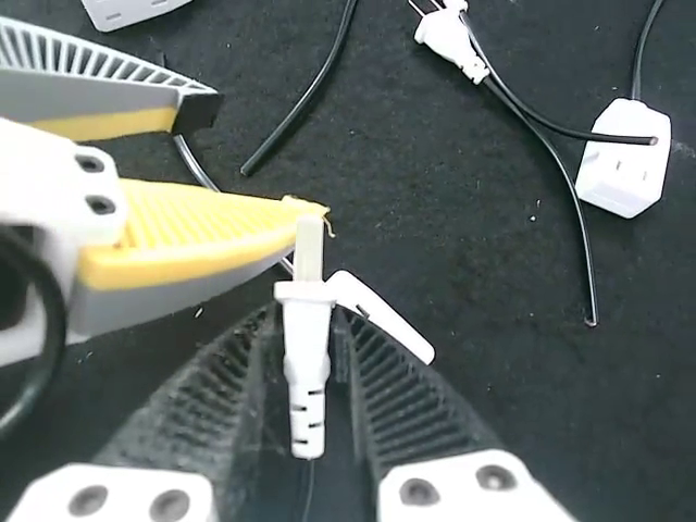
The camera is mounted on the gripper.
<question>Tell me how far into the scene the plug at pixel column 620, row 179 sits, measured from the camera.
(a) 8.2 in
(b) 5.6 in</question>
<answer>a</answer>
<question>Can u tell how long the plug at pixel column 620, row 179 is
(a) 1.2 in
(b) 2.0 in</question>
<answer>b</answer>
